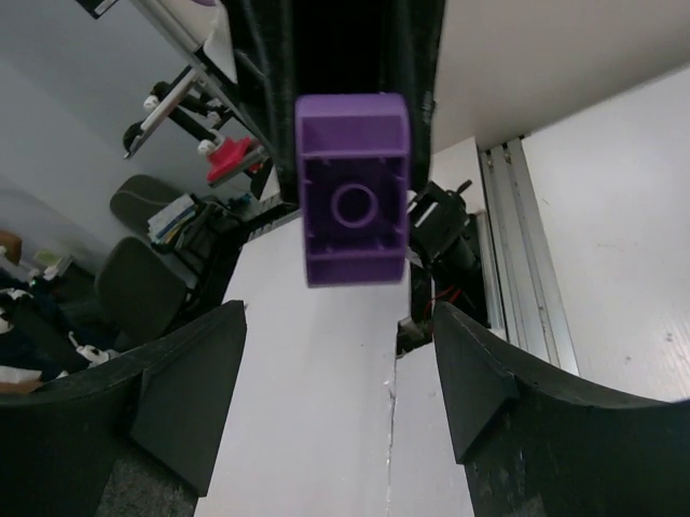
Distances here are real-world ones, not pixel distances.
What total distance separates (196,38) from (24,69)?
2237mm

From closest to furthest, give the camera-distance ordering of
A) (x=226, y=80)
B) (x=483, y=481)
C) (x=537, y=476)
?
(x=537, y=476), (x=483, y=481), (x=226, y=80)

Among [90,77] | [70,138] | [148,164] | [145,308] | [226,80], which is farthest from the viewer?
[148,164]

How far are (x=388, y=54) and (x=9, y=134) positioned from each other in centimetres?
273.8

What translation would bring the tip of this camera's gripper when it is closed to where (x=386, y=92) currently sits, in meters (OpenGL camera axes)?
(0.018, 0.084, -0.018)

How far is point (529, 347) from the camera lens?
0.469 m

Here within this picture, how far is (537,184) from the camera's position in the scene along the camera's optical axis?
1.983ft

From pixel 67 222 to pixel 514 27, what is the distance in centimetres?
256.6

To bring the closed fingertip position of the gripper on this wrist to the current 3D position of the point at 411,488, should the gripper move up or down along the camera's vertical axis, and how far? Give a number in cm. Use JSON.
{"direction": "down", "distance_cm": 22.7}

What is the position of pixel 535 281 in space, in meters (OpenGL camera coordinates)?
(0.221, -0.032, -0.515)

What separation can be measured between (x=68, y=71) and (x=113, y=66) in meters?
0.257

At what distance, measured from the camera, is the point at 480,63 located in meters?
0.654

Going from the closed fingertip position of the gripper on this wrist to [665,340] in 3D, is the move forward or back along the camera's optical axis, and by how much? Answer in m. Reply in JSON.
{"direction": "forward", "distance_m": 0.241}

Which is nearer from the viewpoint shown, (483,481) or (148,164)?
(483,481)

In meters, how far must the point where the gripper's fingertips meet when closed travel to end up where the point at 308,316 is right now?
0.587

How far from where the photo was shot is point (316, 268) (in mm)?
134

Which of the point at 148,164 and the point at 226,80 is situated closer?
the point at 226,80

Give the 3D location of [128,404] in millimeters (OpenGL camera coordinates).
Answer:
(-40, -26, -74)

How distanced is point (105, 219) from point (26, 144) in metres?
0.531

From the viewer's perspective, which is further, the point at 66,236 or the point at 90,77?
the point at 66,236

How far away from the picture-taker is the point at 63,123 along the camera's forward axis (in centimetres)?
233.4

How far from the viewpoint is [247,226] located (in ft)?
9.544

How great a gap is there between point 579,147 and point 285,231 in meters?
0.613

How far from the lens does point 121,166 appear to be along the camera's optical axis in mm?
2584

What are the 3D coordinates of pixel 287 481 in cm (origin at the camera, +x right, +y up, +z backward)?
(-8.7, -29.3, -54.4)

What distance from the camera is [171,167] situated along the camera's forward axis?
8.541ft

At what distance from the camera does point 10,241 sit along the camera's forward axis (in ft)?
7.225
